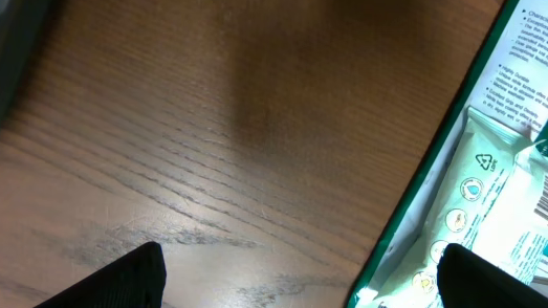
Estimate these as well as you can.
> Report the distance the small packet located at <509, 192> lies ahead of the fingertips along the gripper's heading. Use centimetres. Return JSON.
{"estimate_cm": 8.5}
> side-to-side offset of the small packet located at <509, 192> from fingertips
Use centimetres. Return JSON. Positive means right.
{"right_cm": 11.7}
